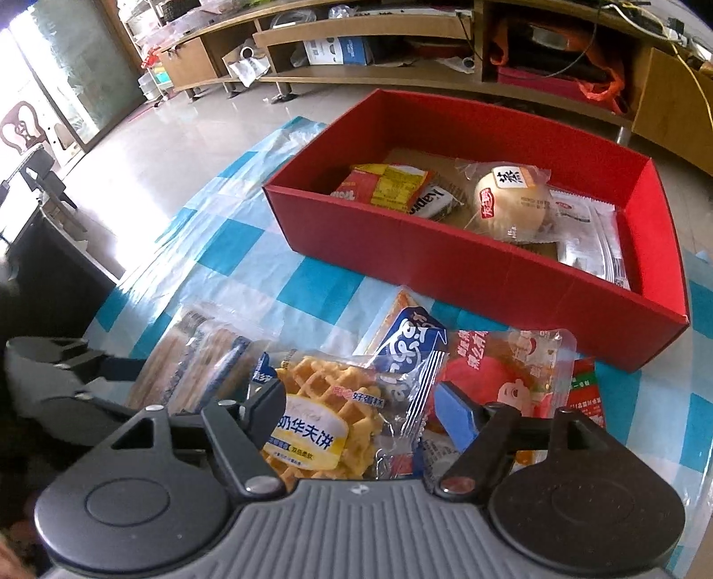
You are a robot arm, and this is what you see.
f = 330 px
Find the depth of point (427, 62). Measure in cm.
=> 75.5 cm.
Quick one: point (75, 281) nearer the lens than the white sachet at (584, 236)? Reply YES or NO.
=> NO.
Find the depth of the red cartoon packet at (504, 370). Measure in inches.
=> 6.4 in.
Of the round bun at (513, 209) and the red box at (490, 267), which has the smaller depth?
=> The red box.
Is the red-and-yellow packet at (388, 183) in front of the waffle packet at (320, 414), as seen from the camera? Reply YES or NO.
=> NO.
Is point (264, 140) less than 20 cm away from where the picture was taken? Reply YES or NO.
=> NO.
